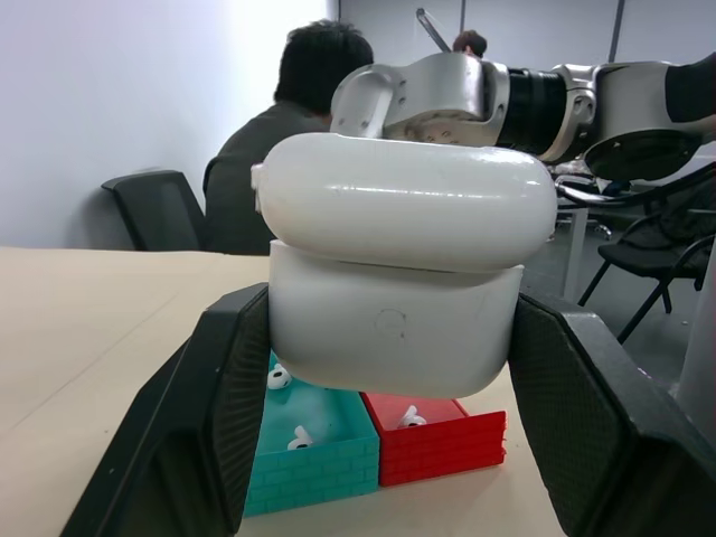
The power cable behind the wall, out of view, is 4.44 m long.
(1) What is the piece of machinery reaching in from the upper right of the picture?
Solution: A robot arm
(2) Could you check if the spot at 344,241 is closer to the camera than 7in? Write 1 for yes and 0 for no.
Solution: 1
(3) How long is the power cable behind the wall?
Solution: The power cable behind the wall is 4.44 m long.
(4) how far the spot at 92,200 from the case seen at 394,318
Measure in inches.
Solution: 42.1
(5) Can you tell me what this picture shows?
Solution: A gripper holds a white, rounded case above a table with a teal tray and a red tray holding small white earbuds, while people and a robot arm are visible in the background.
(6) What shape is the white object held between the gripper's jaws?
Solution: It is a wide, rounded oblong with a lid hinged open above its base.
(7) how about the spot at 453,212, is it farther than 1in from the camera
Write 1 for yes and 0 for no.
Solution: 1
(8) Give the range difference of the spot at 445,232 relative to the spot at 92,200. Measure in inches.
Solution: -34.8
